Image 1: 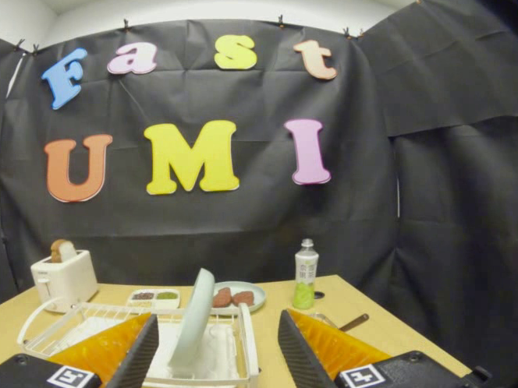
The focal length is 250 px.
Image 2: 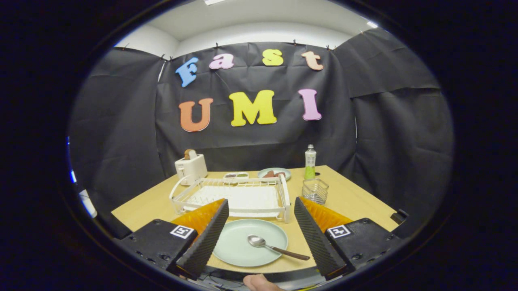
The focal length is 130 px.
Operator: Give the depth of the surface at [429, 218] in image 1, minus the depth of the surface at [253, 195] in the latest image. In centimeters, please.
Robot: 32.1 cm
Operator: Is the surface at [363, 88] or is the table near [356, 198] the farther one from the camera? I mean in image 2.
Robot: the surface at [363, 88]
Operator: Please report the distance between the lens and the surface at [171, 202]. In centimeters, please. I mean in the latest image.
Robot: approx. 34.7 cm
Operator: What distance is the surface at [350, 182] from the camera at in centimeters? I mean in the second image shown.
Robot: approx. 52.9 cm
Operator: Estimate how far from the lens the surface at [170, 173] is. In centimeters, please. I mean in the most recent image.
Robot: approx. 97.5 cm
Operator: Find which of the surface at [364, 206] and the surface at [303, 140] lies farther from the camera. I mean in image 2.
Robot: the surface at [303, 140]
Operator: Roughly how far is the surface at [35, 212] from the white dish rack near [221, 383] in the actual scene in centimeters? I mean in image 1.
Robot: approx. 103.3 cm
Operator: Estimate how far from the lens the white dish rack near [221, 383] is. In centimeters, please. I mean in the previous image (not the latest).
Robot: approx. 23.9 cm
